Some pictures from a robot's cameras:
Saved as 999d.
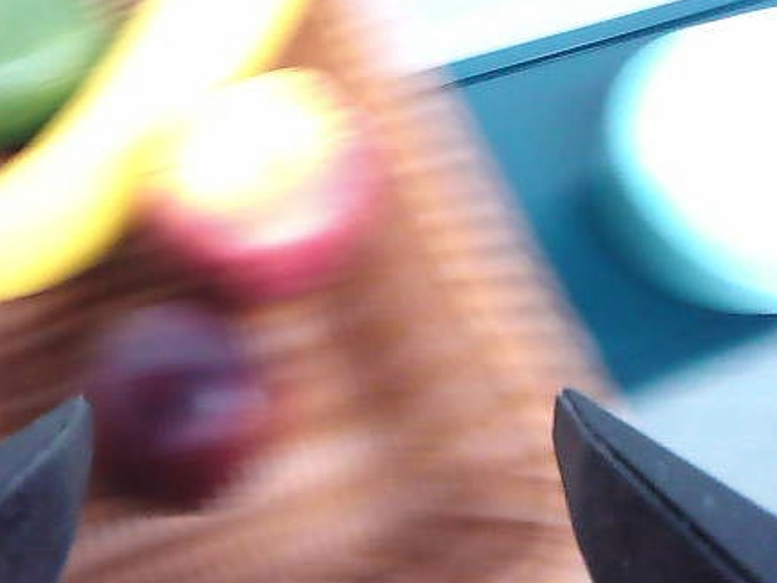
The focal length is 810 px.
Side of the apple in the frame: left.
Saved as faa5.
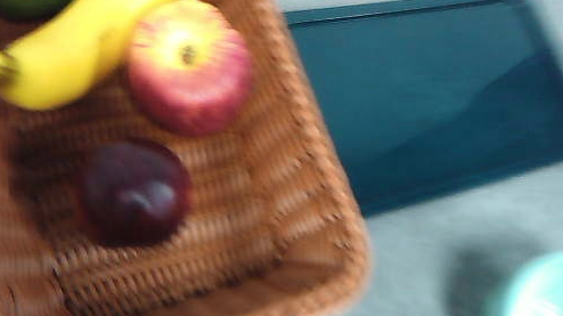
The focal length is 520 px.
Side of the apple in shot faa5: left.
